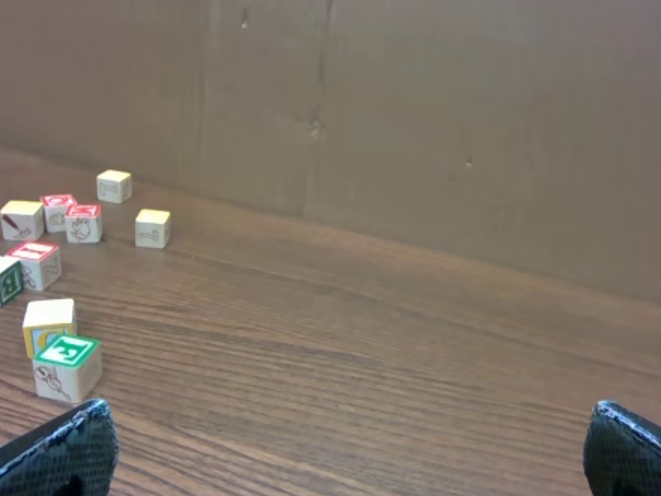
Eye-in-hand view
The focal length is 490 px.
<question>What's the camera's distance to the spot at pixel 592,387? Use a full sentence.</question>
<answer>The spot at pixel 592,387 has a depth from the camera of 41.4 cm.</answer>
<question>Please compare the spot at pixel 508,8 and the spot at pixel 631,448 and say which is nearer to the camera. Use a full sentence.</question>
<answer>In the comparison between the spot at pixel 508,8 and the spot at pixel 631,448, the closer to the camera is the spot at pixel 631,448.</answer>
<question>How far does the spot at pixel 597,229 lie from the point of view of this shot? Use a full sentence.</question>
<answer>The spot at pixel 597,229 is at a depth of 56.6 cm.</answer>
